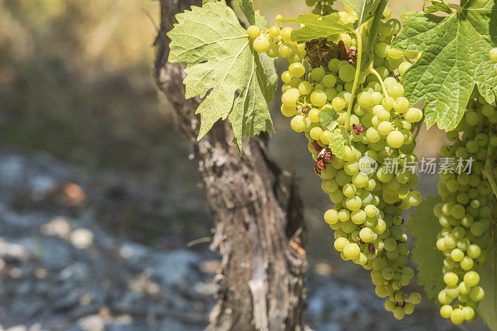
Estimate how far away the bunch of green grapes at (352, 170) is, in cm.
120.2
